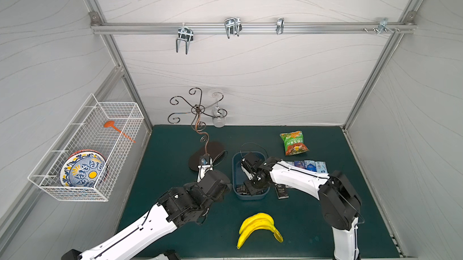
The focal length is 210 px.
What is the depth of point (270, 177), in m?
0.667
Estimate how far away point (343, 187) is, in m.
0.525
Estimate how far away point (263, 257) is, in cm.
79.6
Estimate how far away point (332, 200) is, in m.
0.501
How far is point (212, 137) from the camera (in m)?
1.011
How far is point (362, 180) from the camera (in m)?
1.013
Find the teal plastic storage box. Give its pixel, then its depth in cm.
(239, 176), 101.2 cm
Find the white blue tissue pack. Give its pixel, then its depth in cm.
(321, 166), 102.6 cm
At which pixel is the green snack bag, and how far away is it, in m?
(294, 143), 1.097 m
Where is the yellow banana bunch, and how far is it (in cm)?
(263, 221), 82.2 cm
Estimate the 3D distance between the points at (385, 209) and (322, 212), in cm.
64.1
